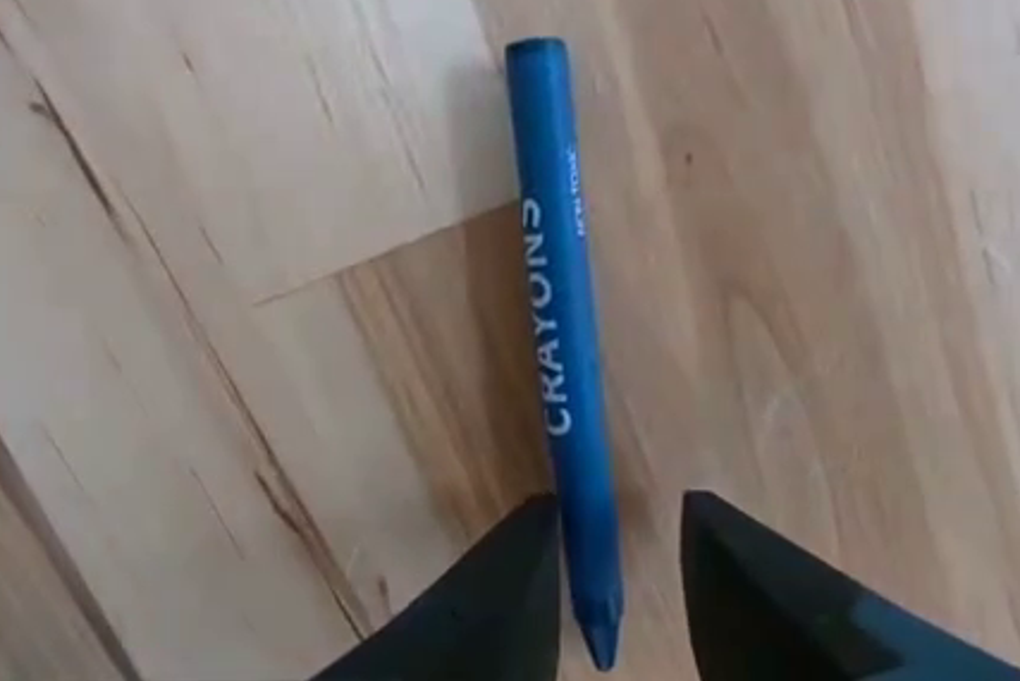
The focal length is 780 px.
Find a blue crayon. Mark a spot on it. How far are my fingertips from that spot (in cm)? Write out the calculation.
Where the fingertips would meet: at (632, 522), depth ≈ 10.9 cm
Blue crayon: at (562, 318), depth ≈ 9.9 cm
Forward = object depth - fingertip depth = 9.9 - 10.9 = -1.0 cm
Right of the fingertips ≈ -1.0 cm
Down from the fingertips ≈ -2.8 cm
Total distance = √(forward² + right² + down²) = √((-1.0)² + (-1.0)² + (-2.8)²) = 3.1 cm
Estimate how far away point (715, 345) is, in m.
0.11
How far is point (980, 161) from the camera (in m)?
0.10
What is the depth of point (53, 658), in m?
0.12
